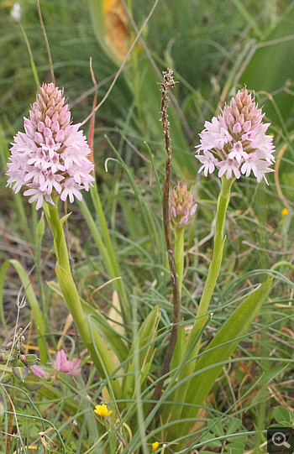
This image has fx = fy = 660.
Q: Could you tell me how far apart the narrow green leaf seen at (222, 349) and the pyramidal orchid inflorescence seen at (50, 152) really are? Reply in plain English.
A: The real-world distance between the narrow green leaf seen at (222, 349) and the pyramidal orchid inflorescence seen at (50, 152) is approximately 6.0 inches.
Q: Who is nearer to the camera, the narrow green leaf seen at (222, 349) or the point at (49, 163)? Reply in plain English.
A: When the narrow green leaf seen at (222, 349) and the point at (49, 163) are compared by distance to the camera, the closer is the point at (49, 163).
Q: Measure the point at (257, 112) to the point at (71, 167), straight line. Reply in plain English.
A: Measured in 3D, the distance from the point at (257, 112) to the point at (71, 167) is 3.8 inches.
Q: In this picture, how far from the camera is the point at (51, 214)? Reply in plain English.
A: The point at (51, 214) is at a depth of 13.5 inches.
